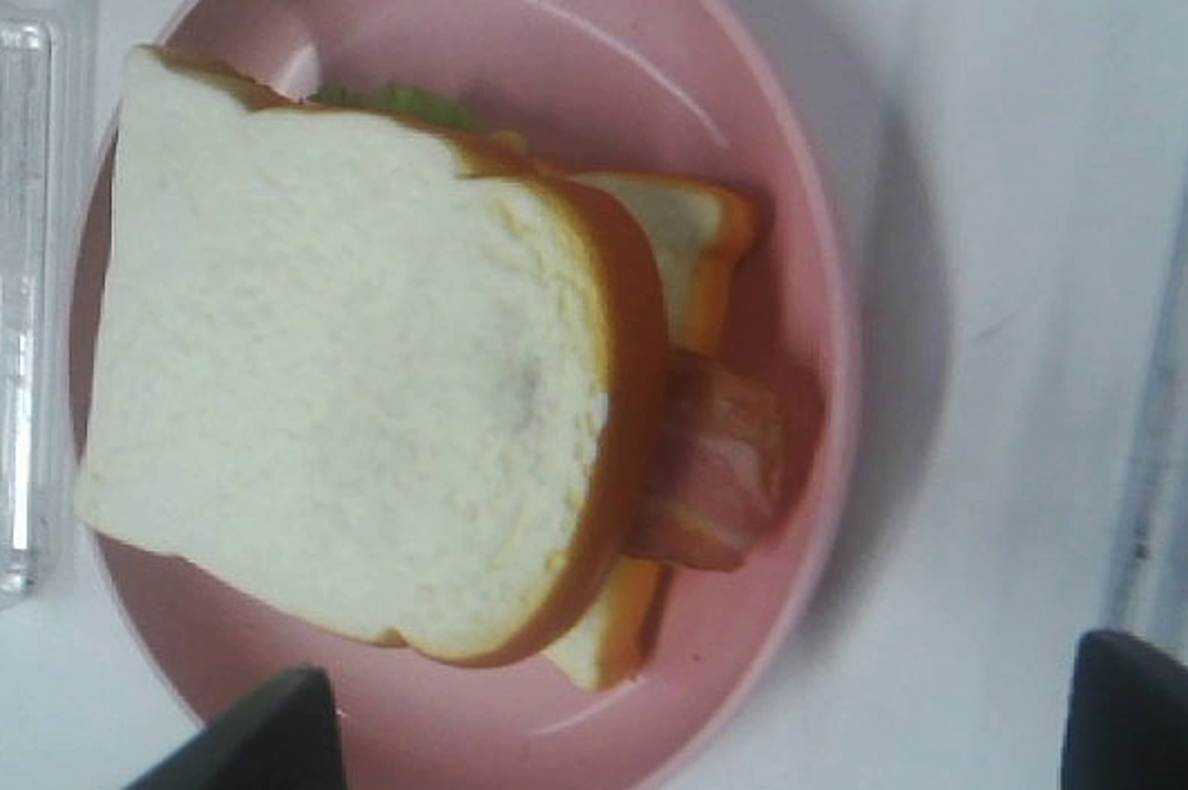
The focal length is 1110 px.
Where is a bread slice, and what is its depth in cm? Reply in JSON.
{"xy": [380, 349], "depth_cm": 21.3}
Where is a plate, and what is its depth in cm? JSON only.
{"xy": [604, 52], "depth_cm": 24.2}
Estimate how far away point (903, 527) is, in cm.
23.1
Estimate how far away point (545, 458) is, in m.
0.200
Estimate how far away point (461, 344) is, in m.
0.205
